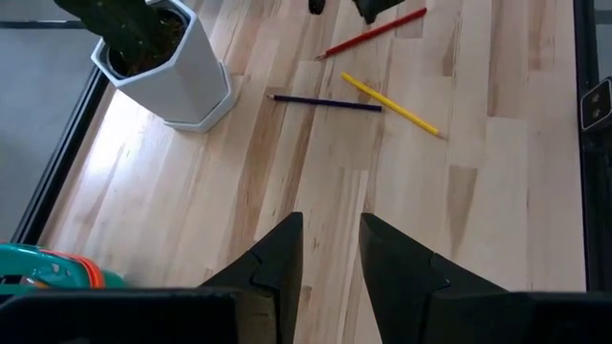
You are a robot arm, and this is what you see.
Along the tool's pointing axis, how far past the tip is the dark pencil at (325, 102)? It's 357 millimetres.
